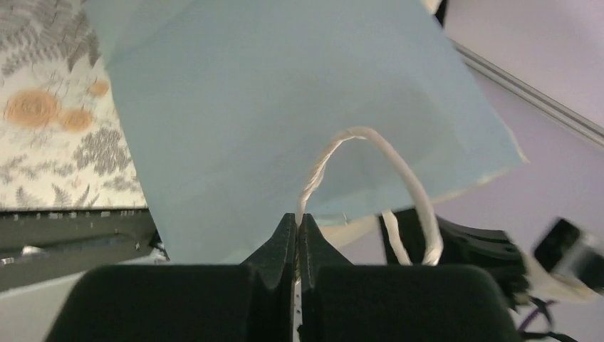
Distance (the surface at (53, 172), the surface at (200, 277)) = 38.7 centimeters.
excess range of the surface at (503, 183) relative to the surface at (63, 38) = 58.4 centimeters.
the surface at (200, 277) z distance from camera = 3.4 centimeters.
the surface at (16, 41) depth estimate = 22.9 centimeters.
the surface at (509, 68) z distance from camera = 81.3 centimeters.
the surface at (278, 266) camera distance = 8.1 centimeters.
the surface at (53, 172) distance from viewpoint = 32.4 centimeters.
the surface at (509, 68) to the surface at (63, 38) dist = 95.5 centimeters.
